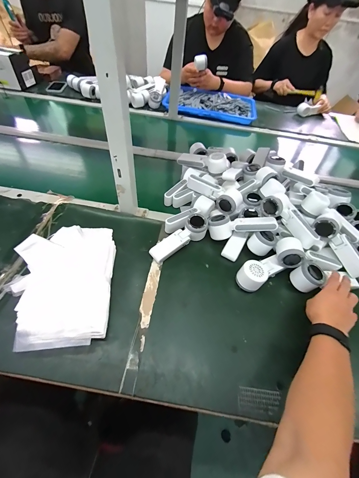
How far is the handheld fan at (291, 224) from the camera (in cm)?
56.0
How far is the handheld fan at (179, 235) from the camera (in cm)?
56.2
